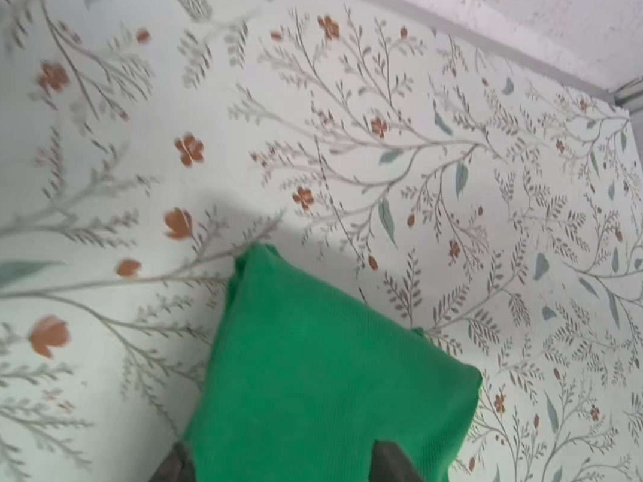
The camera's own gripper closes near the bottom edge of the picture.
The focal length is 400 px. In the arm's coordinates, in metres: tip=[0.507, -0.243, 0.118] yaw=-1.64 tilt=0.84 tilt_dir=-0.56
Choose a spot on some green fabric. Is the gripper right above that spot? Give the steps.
Green fabric: at (324, 381)
Spot straight below the gripper: (191, 418)
Offset right in the image ≈ 0.060 m
Offset up in the image ≈ 0.011 m
Image right, in the arm's axes = (cos(yaw), sin(yaw)) = (cos(-1.64), sin(-1.64)) = (-0.069, -0.998)
Image up, in the arm's axes = (-sin(yaw), cos(yaw)) = (0.998, -0.069)
Move = offset right × image right + offset up × image up = 0.060 × (-0.069, -0.998) + 0.011 × (0.998, -0.069) = (0.007, -0.061) m
Goal = tip + move = (0.507, -0.243) + (0.007, -0.061) = (0.514, -0.304) m
Length of the move = √(0.007² + (-0.061)²) = 0.061 m
Lined up (within 0.02 m)? 0.061 ≥ 0.02, so no
